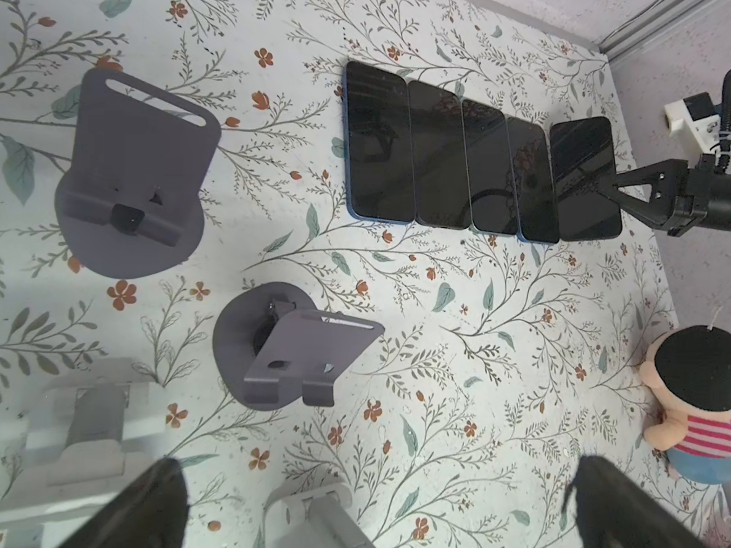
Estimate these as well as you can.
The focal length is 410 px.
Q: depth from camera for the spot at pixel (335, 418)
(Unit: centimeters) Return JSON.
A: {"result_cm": 32.9}
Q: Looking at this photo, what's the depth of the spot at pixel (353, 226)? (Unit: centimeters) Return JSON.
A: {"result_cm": 36.6}
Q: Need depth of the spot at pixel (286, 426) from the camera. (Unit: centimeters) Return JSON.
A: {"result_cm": 31.0}
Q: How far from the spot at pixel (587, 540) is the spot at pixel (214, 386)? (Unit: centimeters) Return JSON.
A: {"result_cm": 25.2}
